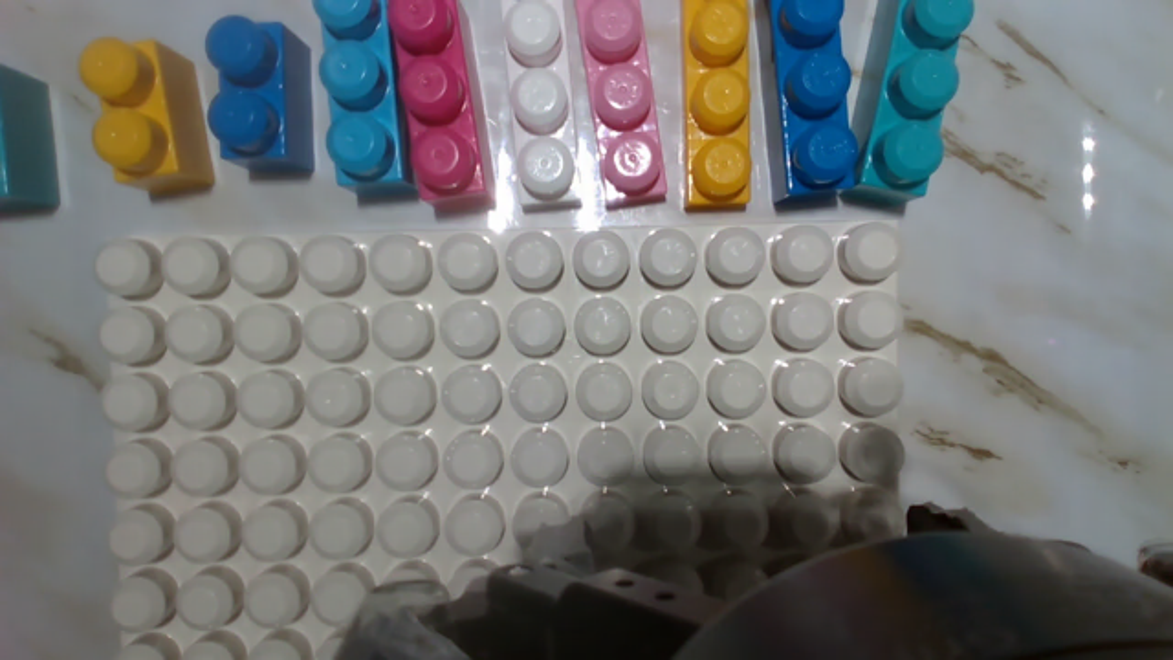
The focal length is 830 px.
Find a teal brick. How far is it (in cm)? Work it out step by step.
Location: (30, 193)
Edges: (29, 77), (29, 209)
Size in pixels = 209 - 77 = 132 px
Physical size ≈ 6.5 cm
Distance from the camera = focal length · physical size / size in pixels = 830 · 6.5 / 132 = 40.9 cm
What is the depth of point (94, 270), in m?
0.420
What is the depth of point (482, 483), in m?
0.395
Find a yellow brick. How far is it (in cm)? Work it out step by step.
Location: (710, 85)
Edges: (686, 104), (748, 103)
Size in pixels = √((748 - 686)² + (104 - 103)²) = 62 px
Physical size ≈ 2.9 cm
Distance from the camera = focal length · physical size / size in pixels = 830 · 2.9 / 62 = 38.8 cm
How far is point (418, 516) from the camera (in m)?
0.397
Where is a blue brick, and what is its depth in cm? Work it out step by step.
Location: (263, 103)
Edges: (216, 95), (309, 93)
Size in pixels = √((309 - 216)² + (95 - 93)²) = 93 px
Physical size ≈ 4.5 cm
Distance from the camera = focal length · physical size / size in pixels = 830 · 4.5 / 93 = 40.2 cm
